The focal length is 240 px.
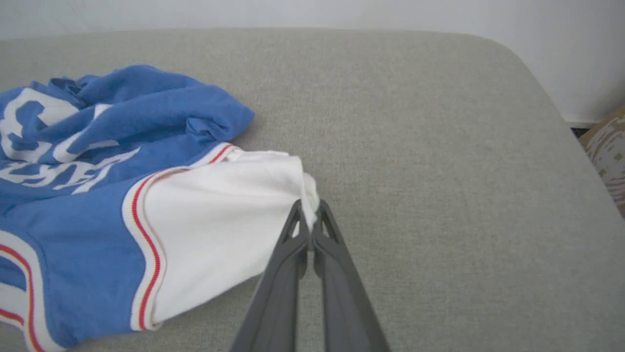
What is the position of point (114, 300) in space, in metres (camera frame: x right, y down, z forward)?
(-0.117, 0.075, 0.140)

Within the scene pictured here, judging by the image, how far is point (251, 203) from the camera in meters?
0.136

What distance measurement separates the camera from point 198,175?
0.472 ft

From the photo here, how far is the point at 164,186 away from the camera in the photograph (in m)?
0.141

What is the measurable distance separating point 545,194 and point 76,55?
589 millimetres

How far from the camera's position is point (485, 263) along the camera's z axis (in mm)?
183

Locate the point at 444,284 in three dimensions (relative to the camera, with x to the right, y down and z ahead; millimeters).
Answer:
(98, 81, 175)

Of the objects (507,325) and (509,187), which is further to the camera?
(509,187)

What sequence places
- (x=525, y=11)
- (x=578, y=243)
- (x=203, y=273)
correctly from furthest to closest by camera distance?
1. (x=525, y=11)
2. (x=578, y=243)
3. (x=203, y=273)

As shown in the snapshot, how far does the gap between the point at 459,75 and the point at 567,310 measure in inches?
10.37

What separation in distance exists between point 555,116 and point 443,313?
0.933 ft

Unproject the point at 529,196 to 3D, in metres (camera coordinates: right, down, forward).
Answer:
(0.199, 0.020, 0.212)

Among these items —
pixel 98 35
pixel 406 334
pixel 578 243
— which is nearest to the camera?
pixel 406 334

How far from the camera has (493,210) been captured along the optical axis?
204 millimetres

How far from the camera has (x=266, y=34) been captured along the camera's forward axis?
0.342 metres

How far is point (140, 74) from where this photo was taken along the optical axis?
227 millimetres

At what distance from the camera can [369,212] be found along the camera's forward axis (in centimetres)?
19.9

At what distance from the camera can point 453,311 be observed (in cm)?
16.7

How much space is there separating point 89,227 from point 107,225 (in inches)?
0.53

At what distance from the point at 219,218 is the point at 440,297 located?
0.532ft

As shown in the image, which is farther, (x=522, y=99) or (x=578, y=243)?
(x=522, y=99)

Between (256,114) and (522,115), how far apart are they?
0.991ft

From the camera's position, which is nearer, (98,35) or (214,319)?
(214,319)
